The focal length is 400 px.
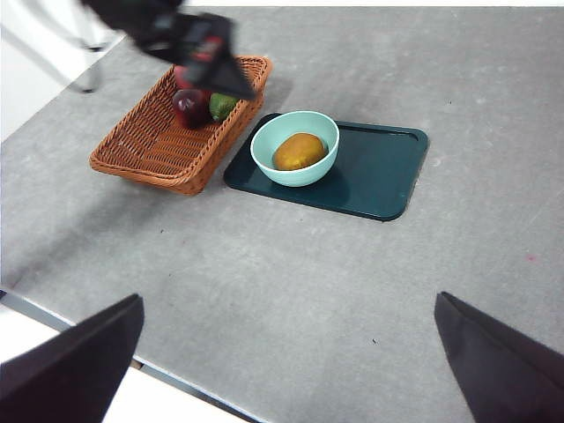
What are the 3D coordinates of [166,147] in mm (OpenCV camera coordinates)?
(-202, -104, 658)

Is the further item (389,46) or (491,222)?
(389,46)

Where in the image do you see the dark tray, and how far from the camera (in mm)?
(379, 171), 537 mm

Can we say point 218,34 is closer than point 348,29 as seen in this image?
Yes

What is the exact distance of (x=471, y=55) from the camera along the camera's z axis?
65.6 centimetres

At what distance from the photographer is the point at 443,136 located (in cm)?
55.6

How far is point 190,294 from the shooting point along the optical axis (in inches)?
18.85

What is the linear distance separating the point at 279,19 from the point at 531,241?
689 mm

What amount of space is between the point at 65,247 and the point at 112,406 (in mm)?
259

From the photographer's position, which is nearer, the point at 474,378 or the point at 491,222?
the point at 474,378

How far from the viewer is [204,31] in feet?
1.277

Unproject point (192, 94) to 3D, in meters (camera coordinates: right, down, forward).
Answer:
(-0.153, -0.184, 0.633)

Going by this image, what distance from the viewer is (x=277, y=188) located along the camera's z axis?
1.831ft

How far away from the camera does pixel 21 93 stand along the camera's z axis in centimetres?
83.1

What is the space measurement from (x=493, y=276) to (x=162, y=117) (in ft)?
1.815

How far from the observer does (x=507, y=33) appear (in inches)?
26.48

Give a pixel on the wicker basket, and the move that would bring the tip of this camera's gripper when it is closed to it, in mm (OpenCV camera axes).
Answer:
[166, 142], offset (-205, -144, 544)

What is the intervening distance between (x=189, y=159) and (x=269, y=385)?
37.0 centimetres

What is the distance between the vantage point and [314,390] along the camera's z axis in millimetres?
384
